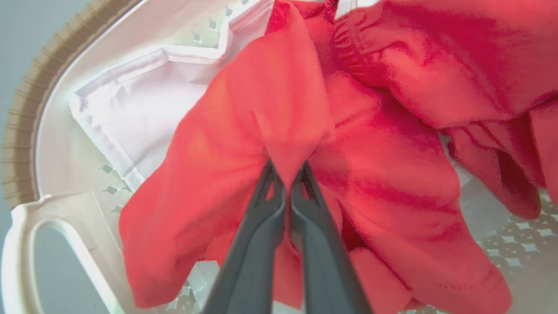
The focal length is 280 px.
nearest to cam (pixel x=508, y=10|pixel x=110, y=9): pixel x=508, y=10
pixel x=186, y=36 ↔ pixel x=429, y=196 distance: 154 millimeters
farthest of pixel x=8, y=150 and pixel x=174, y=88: pixel x=174, y=88
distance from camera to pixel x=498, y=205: 173 millimeters
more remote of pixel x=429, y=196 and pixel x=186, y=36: pixel x=186, y=36
